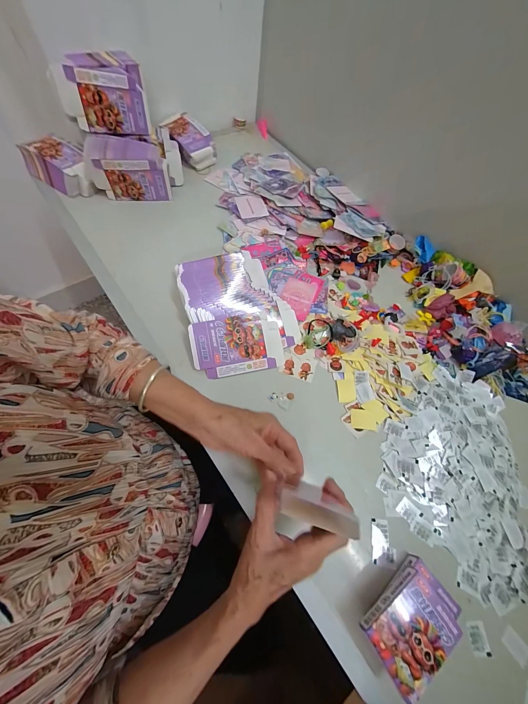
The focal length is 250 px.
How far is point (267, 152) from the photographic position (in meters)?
0.722

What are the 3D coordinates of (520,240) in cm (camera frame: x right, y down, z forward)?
(59.1, -25.7, 58.0)

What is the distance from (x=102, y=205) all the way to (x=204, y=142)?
0.293 metres

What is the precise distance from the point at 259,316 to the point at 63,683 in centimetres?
41.6

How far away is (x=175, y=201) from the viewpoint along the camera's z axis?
0.587 metres

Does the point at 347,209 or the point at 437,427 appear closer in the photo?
the point at 437,427

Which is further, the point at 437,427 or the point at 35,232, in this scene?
the point at 35,232

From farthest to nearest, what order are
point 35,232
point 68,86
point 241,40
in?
point 35,232, point 241,40, point 68,86

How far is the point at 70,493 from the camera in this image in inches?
8.30

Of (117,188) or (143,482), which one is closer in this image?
(143,482)

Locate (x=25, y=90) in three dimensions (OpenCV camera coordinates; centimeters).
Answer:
(-57.9, -63.7, 61.1)

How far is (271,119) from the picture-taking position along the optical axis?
0.705m

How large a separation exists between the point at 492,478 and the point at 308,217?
0.598 metres

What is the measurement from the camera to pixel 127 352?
0.991 ft

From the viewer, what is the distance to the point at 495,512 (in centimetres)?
35.6

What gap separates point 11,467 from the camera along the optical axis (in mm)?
178

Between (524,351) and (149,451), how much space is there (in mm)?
672

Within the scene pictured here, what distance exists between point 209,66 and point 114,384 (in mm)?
763

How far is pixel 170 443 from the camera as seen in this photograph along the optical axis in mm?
410

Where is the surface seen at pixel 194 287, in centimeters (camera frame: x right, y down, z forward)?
(-11.7, -10.8, 41.9)

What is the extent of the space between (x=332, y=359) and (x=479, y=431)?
0.830ft

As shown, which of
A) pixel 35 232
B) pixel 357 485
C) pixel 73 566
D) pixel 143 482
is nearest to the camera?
pixel 73 566

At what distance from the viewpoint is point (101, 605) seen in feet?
0.744
